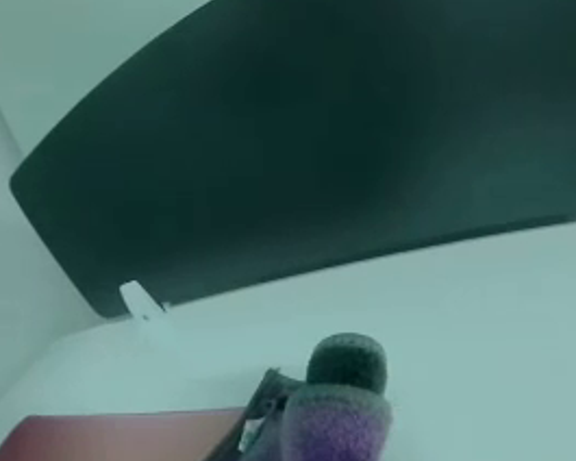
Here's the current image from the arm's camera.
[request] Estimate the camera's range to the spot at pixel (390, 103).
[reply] ~242 millimeters.
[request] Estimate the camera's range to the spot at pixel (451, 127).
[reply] ~234 millimeters.
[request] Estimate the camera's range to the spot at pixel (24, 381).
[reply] ~457 millimeters.
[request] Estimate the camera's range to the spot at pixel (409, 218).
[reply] ~274 millimeters.
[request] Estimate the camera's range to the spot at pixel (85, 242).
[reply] ~398 millimeters.
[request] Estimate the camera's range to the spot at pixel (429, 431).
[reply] ~135 millimeters.
